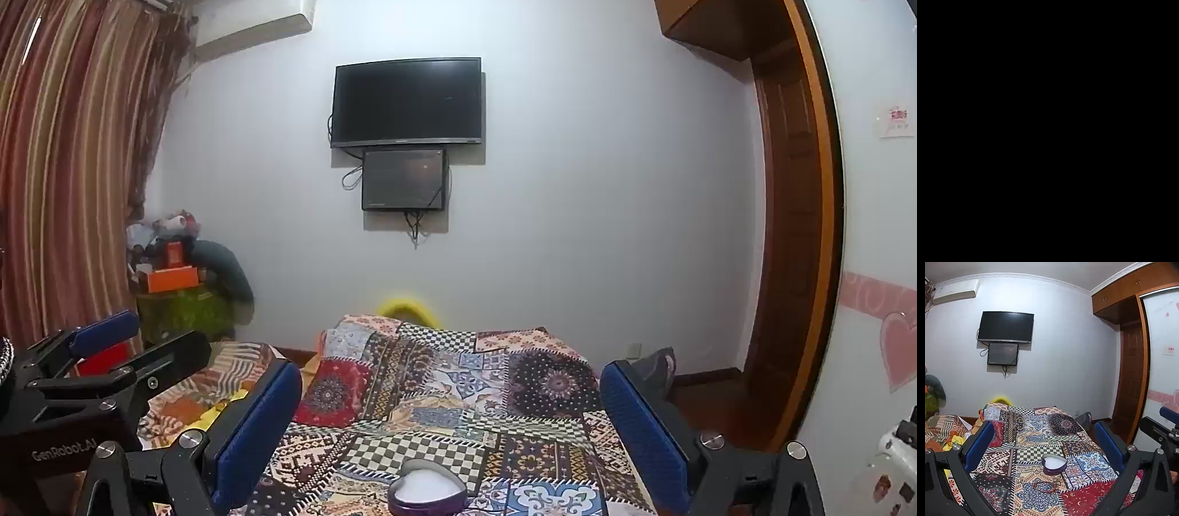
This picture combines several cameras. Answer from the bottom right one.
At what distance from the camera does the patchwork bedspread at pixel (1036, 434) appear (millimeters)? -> 705 millimeters.
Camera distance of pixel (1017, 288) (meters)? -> 1.298 meters.
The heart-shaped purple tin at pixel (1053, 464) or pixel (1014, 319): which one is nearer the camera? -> The heart-shaped purple tin at pixel (1053, 464).
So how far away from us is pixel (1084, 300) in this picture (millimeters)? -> 1674 millimeters.
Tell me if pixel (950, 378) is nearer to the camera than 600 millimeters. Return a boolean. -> False
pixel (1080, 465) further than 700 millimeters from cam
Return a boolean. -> False
